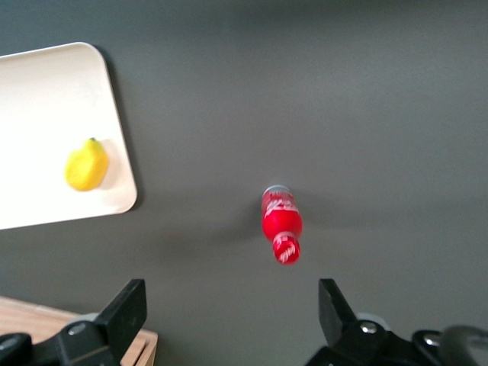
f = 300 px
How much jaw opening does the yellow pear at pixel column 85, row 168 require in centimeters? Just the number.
7.1

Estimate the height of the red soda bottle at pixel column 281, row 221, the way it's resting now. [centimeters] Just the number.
17.9

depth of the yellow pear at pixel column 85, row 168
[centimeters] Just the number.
42.1

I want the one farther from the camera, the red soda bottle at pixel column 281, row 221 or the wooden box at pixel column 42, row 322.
wooden box

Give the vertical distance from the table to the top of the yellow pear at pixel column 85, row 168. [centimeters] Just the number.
5.0

